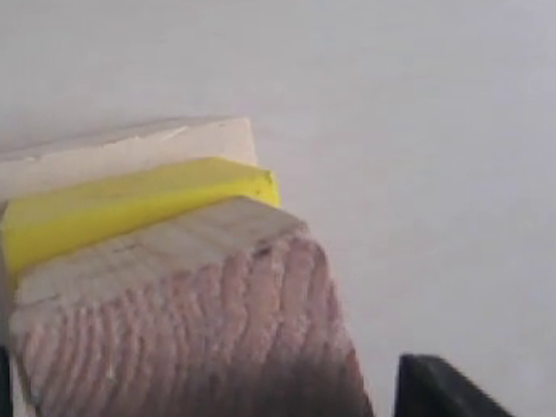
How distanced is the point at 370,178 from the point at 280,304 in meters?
0.207

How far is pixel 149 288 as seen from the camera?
115mm

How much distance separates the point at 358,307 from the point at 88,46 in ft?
0.486

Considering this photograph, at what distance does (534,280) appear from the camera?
13.60 inches

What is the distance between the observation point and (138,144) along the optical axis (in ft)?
0.721

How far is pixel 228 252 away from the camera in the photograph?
0.120 metres

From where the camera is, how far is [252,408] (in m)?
0.120

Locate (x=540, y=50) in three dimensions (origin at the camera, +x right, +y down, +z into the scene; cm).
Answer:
(10.5, -6.4, 33.3)

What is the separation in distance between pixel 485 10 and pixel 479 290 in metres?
0.113

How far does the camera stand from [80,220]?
15.9 cm

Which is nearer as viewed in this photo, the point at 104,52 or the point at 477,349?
the point at 104,52

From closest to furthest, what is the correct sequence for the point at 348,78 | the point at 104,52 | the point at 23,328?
1. the point at 23,328
2. the point at 104,52
3. the point at 348,78

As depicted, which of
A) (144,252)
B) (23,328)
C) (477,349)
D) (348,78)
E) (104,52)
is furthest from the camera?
(477,349)

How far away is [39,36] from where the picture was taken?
281 millimetres

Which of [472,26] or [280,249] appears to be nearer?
[280,249]

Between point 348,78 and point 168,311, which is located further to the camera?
point 348,78

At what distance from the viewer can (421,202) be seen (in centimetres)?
32.8

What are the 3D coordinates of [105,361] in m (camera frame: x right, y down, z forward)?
(-0.025, 0.022, 0.114)

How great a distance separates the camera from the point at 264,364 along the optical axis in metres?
0.120

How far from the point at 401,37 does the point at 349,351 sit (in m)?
0.216

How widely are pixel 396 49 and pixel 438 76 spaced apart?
0.068 feet

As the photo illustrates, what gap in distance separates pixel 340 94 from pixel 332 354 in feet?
0.667

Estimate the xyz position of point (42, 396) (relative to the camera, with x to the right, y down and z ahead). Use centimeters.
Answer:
(-3.4, 2.7, 11.2)
